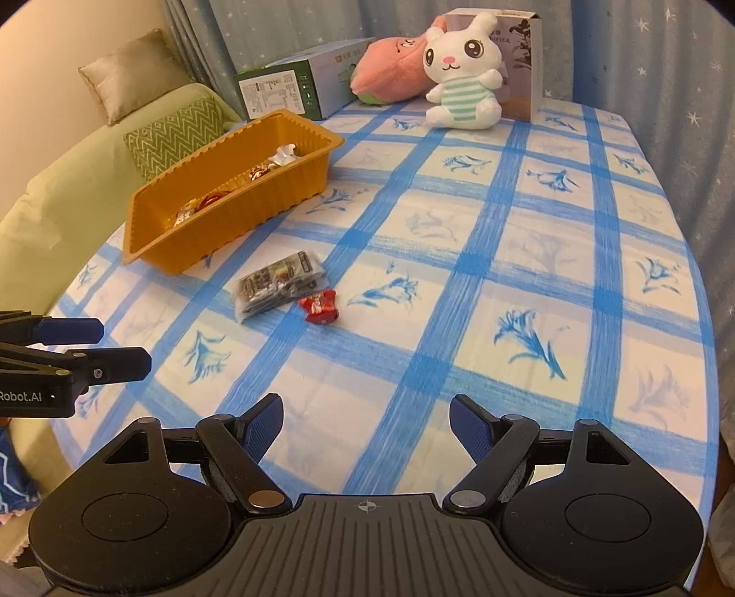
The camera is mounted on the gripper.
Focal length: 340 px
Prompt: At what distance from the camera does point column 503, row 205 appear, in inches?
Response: About 12.6 inches

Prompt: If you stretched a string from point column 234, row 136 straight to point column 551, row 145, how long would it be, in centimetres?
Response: About 46.0 centimetres

